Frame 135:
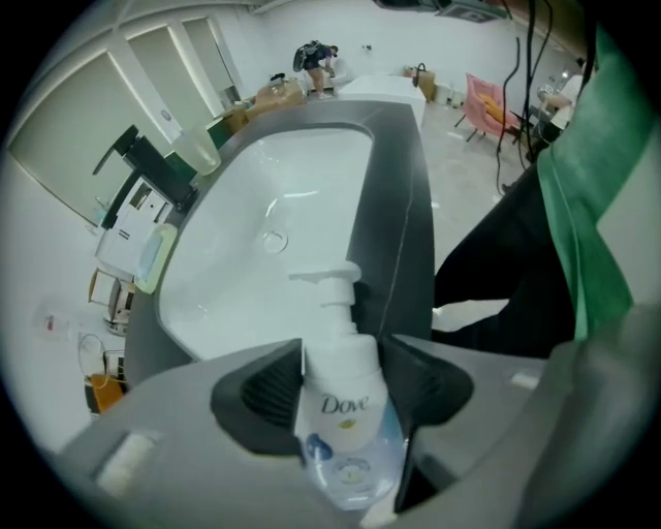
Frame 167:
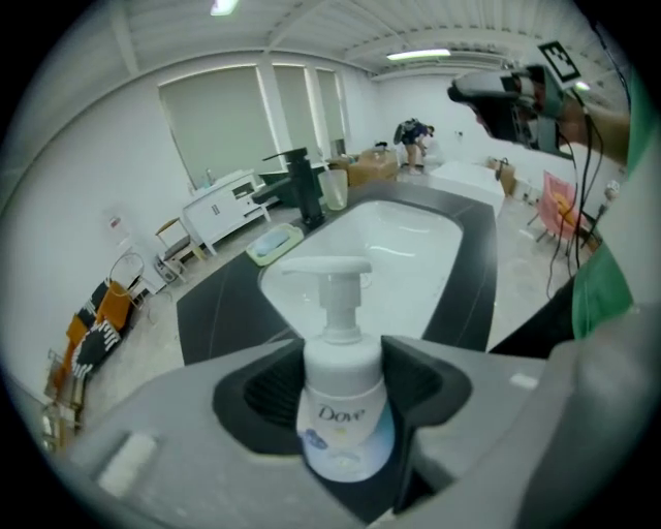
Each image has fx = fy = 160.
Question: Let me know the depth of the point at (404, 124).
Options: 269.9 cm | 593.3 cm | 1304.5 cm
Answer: 269.9 cm

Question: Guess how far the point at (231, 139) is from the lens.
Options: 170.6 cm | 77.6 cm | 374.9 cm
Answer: 170.6 cm

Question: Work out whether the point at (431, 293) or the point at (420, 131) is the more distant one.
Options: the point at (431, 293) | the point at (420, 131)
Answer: the point at (420, 131)

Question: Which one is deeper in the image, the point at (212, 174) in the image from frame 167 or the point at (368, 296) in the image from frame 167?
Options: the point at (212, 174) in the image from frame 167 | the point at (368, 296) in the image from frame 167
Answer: the point at (212, 174) in the image from frame 167

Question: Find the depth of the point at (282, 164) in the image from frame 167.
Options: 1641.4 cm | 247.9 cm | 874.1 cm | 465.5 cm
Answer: 247.9 cm

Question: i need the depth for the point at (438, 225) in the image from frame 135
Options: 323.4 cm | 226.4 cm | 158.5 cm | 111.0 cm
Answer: 111.0 cm

